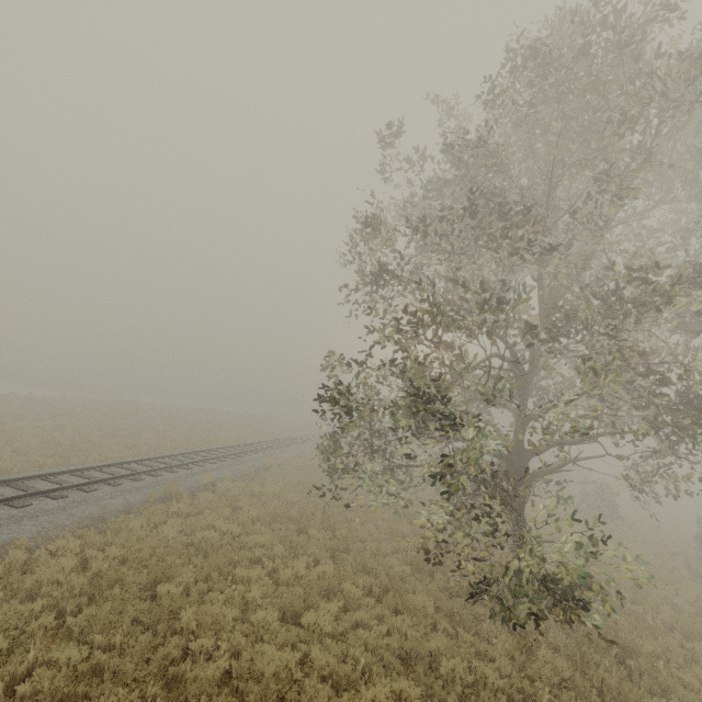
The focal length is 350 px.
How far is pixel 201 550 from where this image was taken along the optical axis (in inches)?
418

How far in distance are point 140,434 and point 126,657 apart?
23344 millimetres

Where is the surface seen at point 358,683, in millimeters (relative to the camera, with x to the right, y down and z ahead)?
(136, 6357, 6703)

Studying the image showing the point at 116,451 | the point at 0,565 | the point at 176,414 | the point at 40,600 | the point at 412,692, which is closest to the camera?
the point at 412,692

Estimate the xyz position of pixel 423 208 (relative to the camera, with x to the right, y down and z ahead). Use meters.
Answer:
(2.29, -4.45, 11.00)

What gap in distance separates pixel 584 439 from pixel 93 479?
55.4ft

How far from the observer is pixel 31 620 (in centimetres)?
663

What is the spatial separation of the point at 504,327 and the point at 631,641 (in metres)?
8.65

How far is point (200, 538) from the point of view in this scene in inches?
420

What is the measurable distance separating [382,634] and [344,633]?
1.07 metres

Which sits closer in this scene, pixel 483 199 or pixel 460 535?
pixel 460 535

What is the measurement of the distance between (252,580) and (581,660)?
7829mm

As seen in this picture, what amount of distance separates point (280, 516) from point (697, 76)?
678 inches

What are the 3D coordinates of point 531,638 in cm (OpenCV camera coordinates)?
(412, 657, 801)

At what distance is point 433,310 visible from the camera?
6918 millimetres

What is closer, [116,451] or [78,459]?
[78,459]

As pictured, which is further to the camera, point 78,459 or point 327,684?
point 78,459

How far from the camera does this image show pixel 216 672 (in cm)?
588

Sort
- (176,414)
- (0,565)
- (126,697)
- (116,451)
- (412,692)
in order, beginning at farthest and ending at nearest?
(176,414) → (116,451) → (0,565) → (412,692) → (126,697)

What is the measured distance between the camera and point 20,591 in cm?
711

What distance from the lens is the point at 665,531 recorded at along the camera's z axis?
78.6ft

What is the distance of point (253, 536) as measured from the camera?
11.8m

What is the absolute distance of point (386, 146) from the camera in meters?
10.9
